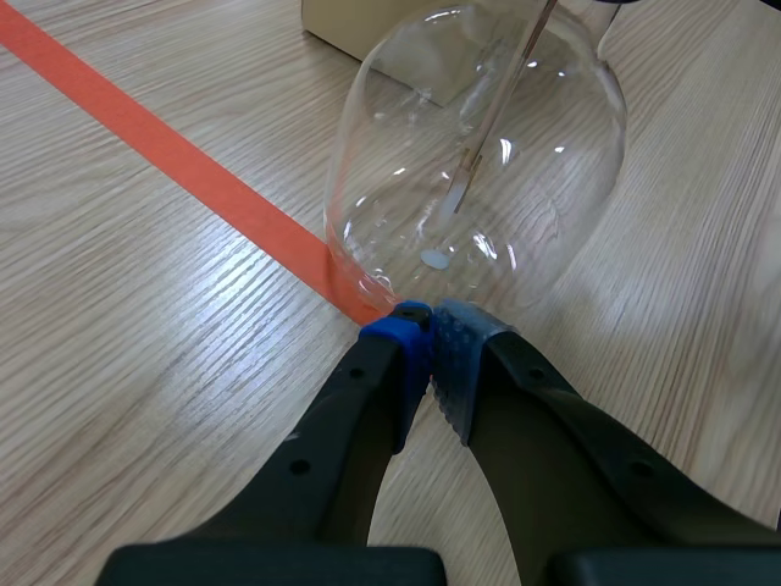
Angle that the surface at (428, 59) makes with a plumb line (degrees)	23
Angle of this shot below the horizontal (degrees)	55
